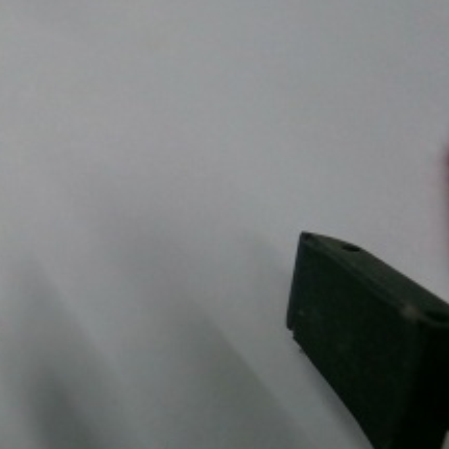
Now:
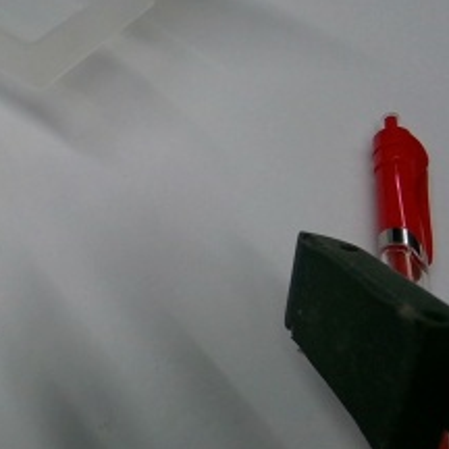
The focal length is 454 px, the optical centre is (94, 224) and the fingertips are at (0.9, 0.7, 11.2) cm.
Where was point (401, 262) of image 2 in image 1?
out of view
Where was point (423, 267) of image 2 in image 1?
out of view
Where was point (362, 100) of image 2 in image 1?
[438, 100]
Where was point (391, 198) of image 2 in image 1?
out of view
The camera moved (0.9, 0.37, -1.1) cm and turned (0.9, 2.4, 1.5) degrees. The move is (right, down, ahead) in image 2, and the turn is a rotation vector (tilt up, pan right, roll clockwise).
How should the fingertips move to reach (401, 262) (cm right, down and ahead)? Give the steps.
In image 1: out of view, so can't triangulate
Depth by eye ≈ 12.8 cm
Right of the camera = (x - centre x) · depth / focal length = (401 - 94) · 12.8 / 454 = 8.7 cm
Down from the camera = (y - centre y) · depth / focal length = (262 - 224) · 12.8 / 454 = 1.1 cm
From the fingertips = (right, down, depth) - fingertips = (8.7, 1.1, 12.8) - (0.9, 0.7, 11.2) = (7.8, 0.4, 1.6) cm
Would the fingertips close on that exact spot? no
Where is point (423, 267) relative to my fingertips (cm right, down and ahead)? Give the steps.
In image 1: out of view, so can't triangulate
Depth by eye ≈ 12.7 cm
Right of the camera = (x - centre x) · depth / focal length = (423 - 94) · 12.7 / 454 = 9.2 cm
Down from the camera = (y - centre y) · depth / focal length = (267 - 224) · 12.7 / 454 = 1.2 cm
From the fingertips = (right, down, depth) - fingertips = (9.2, 1.2, 12.7) - (0.9, 0.7, 11.2) = (8.3, 0.5, 1.5) cm
Would the fingertips close on that exact spot? no
